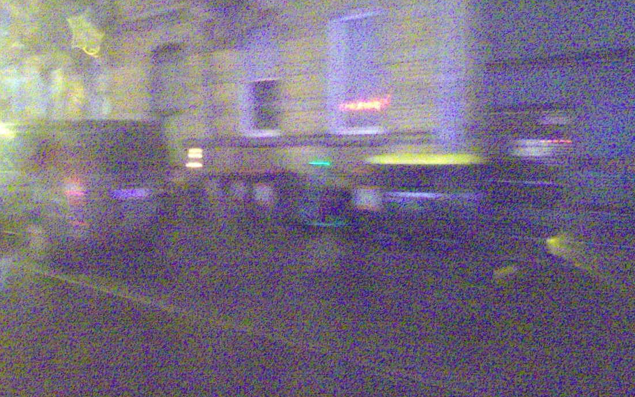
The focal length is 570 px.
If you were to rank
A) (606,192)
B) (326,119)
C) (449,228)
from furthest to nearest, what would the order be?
(326,119), (606,192), (449,228)

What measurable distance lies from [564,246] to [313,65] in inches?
196

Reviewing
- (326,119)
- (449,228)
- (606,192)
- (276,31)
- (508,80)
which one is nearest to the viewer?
(449,228)

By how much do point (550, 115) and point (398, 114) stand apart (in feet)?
7.32

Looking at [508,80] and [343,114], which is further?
[343,114]

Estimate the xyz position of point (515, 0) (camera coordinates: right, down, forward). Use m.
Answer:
(2.86, -2.82, 8.50)

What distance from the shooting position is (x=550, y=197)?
8495mm

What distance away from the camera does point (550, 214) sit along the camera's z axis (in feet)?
28.0

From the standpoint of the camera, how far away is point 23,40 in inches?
646

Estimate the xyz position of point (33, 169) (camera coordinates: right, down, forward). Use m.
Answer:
(-3.81, -0.37, 7.32)

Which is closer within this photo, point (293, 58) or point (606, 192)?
point (606, 192)

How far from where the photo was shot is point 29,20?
16324 millimetres

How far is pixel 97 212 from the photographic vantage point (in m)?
7.11

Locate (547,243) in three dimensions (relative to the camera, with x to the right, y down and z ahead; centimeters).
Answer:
(309, 57, 829)

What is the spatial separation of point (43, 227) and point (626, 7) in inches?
323

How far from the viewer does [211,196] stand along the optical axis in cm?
1182

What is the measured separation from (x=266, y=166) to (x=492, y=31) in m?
4.67

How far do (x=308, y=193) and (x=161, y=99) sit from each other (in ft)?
16.8

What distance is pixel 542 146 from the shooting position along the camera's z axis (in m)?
8.53

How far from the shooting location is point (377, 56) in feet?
32.7

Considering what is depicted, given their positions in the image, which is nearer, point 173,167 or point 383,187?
point 173,167

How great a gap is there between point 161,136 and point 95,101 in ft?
26.6

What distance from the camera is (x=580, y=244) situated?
816cm
